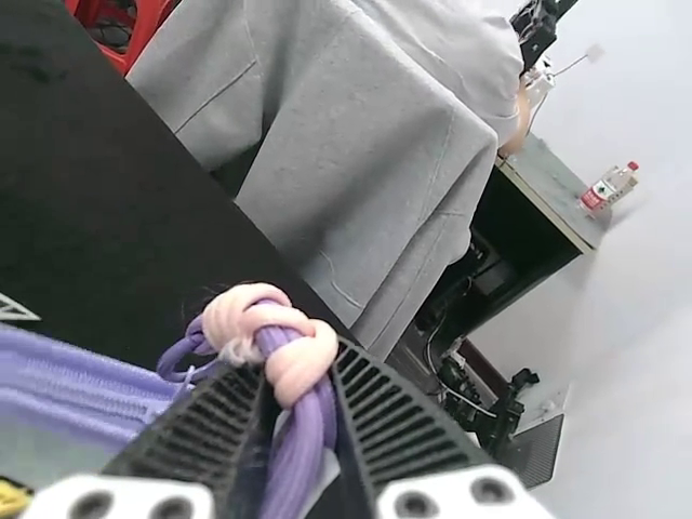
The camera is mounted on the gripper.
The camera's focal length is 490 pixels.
depth reading for the spot at x=335, y=131 (metres) ... 0.7
depth reading for the spot at x=461, y=382 (metres) ... 1.8
the spot at x=684, y=155 camera depth (metres) ... 1.5
excess range of the spot at x=551, y=239 relative to the spot at x=688, y=389 (metres) ... 0.5
range the spot at x=684, y=155 to the spot at x=335, y=131 (metres) ... 1.3
